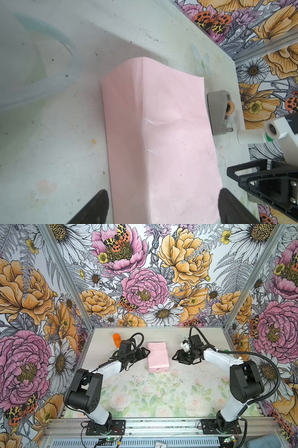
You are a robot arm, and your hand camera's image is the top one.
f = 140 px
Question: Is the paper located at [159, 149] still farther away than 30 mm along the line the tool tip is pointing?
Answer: Yes

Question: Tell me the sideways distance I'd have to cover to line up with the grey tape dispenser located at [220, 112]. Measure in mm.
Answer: right 160

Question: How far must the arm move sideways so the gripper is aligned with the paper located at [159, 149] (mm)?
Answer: left 4

